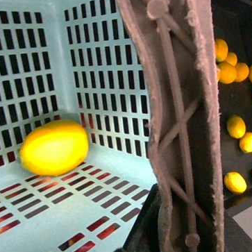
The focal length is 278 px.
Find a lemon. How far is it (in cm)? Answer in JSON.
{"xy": [54, 148], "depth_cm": 30.1}
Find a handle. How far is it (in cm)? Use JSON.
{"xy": [168, 101], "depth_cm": 6.8}
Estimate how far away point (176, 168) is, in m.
0.069
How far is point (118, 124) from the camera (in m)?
0.315
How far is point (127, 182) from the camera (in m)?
0.305
